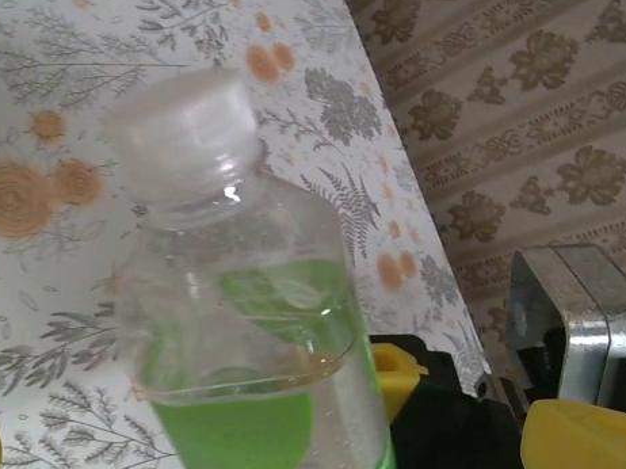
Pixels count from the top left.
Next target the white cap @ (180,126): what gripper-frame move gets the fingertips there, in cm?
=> 1 cm to the left / 5 cm up / 3 cm forward
